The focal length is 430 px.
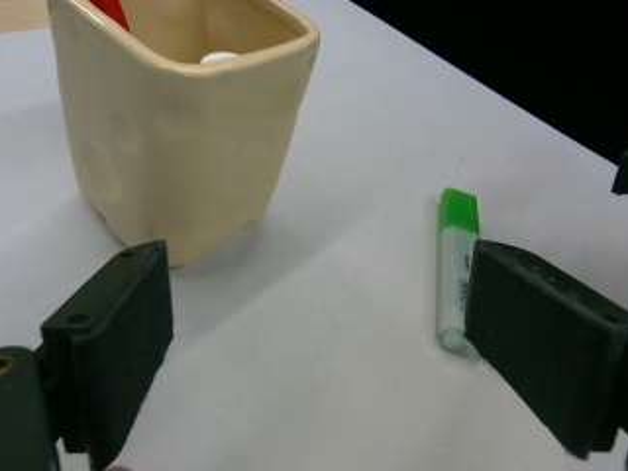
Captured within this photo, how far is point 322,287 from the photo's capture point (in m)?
0.233

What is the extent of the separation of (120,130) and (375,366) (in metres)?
0.156

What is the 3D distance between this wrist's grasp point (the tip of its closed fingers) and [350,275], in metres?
0.132

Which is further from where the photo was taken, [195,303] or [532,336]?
[195,303]

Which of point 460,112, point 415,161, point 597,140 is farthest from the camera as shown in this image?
point 597,140

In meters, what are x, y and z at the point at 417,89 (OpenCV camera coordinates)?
(0.101, -0.144, 0.426)

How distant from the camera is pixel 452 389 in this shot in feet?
0.707

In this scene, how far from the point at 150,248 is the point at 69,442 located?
0.041 m

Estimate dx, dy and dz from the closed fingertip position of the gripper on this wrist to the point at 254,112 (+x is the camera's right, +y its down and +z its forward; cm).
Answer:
(-2.5, -5.4, 4.7)

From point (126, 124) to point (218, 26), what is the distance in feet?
0.284

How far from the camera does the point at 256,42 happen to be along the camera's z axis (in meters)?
0.195

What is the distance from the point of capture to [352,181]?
30.1 cm

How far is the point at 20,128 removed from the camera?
24.2 centimetres

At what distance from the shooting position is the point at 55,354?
64 millimetres

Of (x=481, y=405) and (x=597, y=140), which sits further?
(x=597, y=140)

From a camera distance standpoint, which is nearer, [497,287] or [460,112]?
[497,287]

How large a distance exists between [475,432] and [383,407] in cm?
4.6

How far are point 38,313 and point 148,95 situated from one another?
112 millimetres

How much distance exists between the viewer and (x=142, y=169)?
15.7cm

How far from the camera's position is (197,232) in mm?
189

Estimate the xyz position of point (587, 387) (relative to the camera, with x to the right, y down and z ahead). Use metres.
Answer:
(0.045, 0.025, 0.073)

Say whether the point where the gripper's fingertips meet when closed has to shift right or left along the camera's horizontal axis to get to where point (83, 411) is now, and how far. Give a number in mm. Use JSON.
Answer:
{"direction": "left", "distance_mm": 39}

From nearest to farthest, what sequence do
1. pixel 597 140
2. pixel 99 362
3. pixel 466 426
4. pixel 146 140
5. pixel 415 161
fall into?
pixel 99 362
pixel 146 140
pixel 466 426
pixel 415 161
pixel 597 140

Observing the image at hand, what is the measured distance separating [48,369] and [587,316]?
0.287 feet

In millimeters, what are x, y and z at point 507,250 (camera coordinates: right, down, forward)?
(41, 3, 94)

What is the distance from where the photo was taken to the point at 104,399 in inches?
2.62

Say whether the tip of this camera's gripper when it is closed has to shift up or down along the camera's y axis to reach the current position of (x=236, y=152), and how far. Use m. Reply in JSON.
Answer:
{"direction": "up", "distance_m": 0.041}
